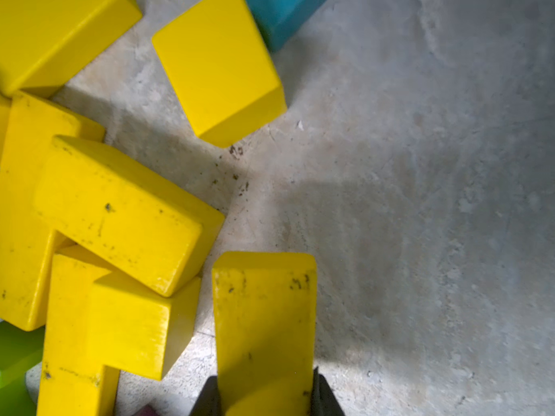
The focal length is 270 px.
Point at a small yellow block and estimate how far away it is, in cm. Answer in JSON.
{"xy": [211, 49], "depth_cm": 8.3}
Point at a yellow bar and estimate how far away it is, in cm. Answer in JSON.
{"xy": [23, 243], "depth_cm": 11.4}
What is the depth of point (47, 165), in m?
0.097
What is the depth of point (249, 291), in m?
0.073
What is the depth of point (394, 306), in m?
0.117
